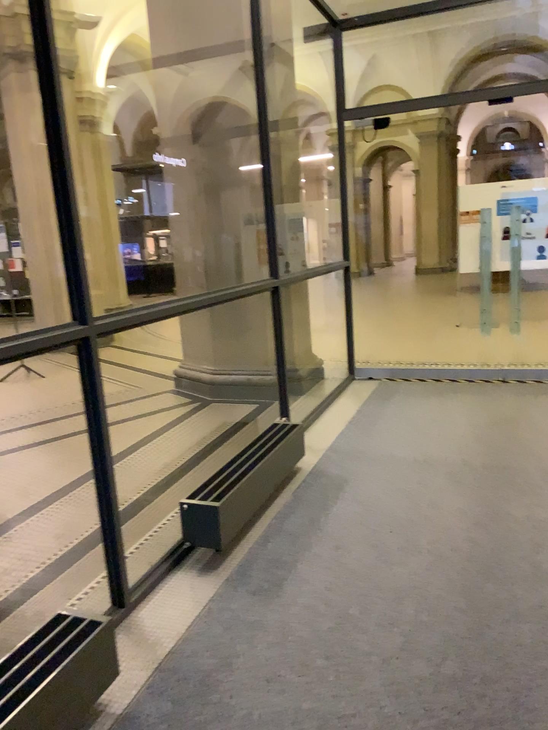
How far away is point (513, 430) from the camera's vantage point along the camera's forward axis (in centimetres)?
405

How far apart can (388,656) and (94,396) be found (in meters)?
1.35

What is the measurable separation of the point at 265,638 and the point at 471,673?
69 centimetres

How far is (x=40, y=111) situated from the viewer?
2.00 meters

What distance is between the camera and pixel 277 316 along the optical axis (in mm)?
4000

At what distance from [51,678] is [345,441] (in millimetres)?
2642

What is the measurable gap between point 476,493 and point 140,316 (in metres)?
1.96

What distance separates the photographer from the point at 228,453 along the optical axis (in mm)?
3170

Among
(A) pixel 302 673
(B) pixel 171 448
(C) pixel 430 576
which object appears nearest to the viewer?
(A) pixel 302 673

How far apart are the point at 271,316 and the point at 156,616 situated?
6.99 ft

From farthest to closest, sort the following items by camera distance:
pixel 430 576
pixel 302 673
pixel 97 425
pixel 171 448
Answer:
pixel 171 448, pixel 430 576, pixel 97 425, pixel 302 673

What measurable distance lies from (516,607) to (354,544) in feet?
2.46

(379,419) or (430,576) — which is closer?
(430,576)

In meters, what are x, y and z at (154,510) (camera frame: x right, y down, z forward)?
(-0.64, 0.83, 3.27)

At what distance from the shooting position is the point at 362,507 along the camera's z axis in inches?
122

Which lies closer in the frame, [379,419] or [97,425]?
[97,425]

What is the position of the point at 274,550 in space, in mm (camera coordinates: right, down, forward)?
(6, 873, 2730)

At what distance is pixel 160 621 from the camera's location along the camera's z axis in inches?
89.6

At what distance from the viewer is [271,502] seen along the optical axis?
3229mm

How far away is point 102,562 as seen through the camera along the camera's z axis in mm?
2494

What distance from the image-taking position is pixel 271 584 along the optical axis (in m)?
2.46

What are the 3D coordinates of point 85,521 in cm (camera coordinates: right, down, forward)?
(-98, 87, 318)
